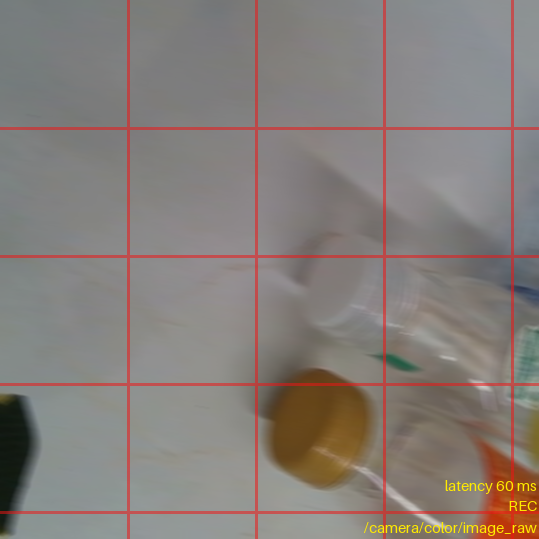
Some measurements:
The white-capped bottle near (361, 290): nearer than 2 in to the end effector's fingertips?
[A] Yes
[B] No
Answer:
[B]
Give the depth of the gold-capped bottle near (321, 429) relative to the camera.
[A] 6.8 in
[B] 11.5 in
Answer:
[A]
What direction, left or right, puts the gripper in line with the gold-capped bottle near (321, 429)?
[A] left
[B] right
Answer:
[B]
